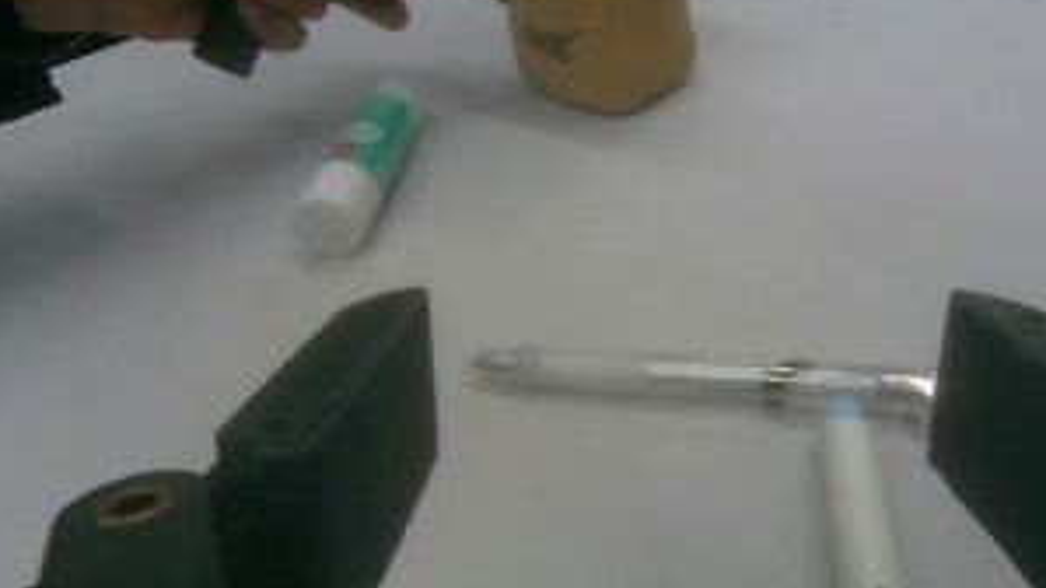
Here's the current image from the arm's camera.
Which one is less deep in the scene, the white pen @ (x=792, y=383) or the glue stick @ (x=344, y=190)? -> white pen
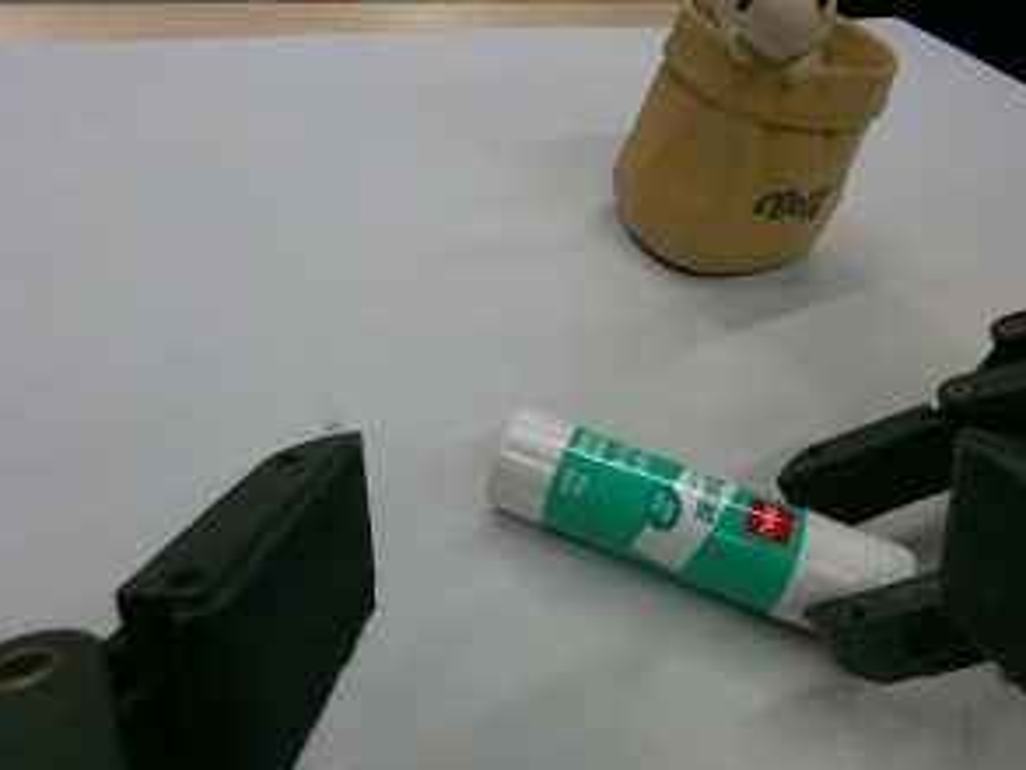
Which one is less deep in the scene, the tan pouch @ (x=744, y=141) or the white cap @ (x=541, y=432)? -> white cap
